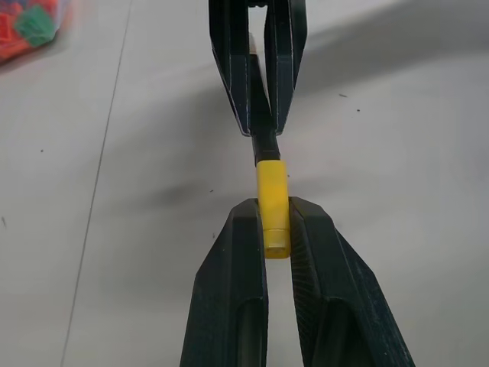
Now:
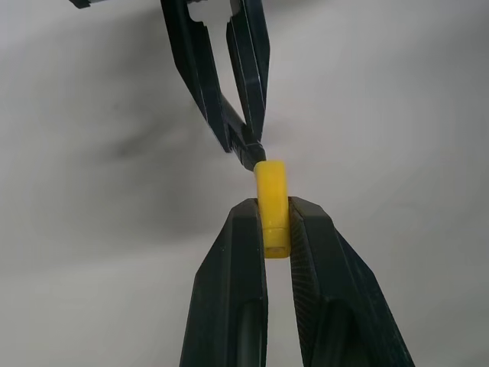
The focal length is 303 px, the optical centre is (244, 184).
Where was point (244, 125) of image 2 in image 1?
moved
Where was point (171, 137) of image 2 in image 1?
hidden
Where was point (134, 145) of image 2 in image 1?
hidden
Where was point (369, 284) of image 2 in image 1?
on the gripper
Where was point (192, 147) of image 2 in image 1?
hidden
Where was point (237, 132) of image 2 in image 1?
moved
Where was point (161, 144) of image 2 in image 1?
hidden
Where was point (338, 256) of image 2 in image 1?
on the gripper
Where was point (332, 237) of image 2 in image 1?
on the gripper
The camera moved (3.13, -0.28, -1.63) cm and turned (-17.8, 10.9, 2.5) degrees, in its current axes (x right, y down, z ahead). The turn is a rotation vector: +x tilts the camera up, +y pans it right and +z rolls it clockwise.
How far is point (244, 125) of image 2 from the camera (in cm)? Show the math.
In image 1: it moved, so can't triangulate
Depth by eye ≈ 13.6 cm
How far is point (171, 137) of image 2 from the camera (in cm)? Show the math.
In image 1: hidden, so can't triangulate
Depth by eye ≈ 20.2 cm
